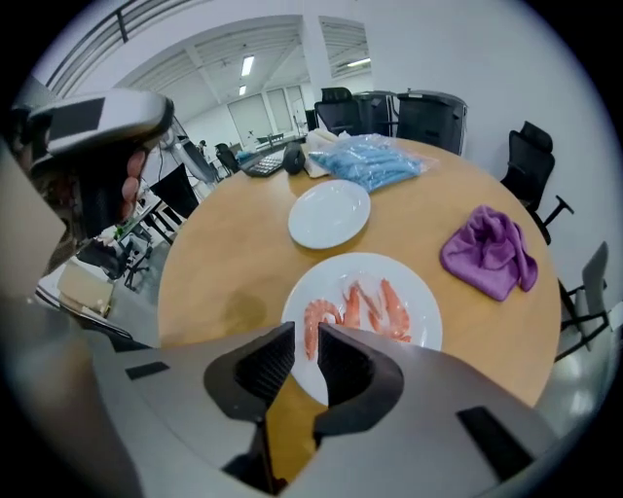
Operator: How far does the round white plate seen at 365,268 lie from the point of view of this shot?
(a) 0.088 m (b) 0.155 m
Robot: (b) 0.155 m
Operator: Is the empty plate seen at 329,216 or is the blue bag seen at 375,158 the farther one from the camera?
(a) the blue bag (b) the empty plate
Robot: (a) the blue bag
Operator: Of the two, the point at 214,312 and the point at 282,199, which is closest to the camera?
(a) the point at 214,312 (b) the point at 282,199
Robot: (a) the point at 214,312
